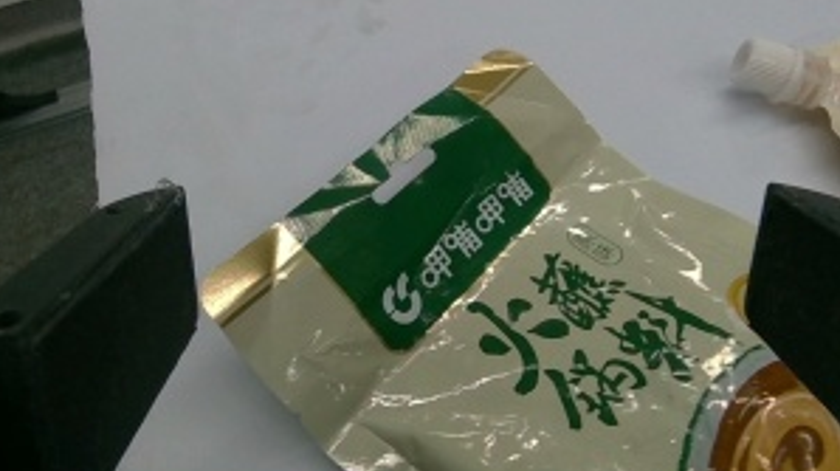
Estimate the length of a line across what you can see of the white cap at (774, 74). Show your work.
Real span ≈ 1.7 cm
Edge pixels: (768, 96), (782, 47)
Span in pixels = √((782 - 768)² + (96 - 47)²) = 51 px
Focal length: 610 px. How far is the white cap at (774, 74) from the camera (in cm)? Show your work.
Depth = focal length × real span / span in pixels = 610 × 1.7 / 51 = 20.3 cm
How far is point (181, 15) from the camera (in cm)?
28.7
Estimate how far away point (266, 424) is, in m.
0.161
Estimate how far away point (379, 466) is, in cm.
15.1
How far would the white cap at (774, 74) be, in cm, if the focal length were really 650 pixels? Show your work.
Depth = focal length × real span / span in pixels = 650 × 1.7 / 51 = 21.7 cm
